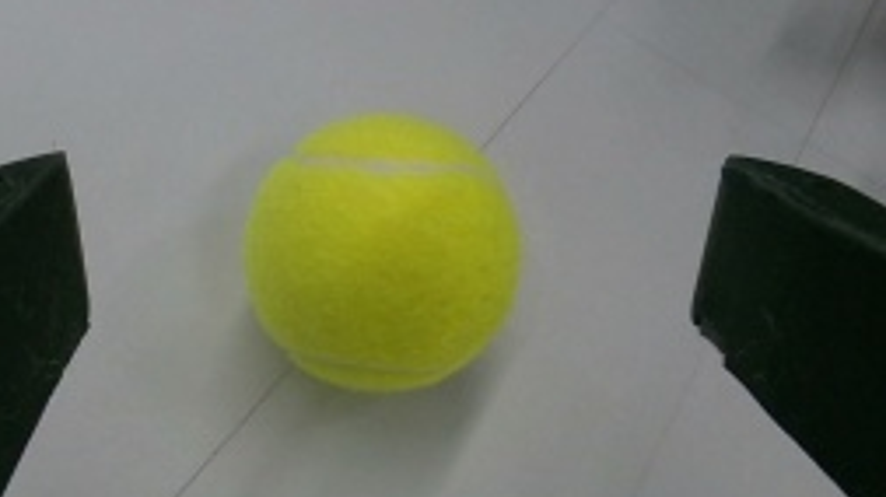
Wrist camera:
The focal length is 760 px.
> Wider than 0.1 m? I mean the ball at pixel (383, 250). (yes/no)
No.
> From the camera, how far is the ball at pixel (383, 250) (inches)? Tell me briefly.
Along the camera's viewing axis, the ball at pixel (383, 250) is 6.2 in out.
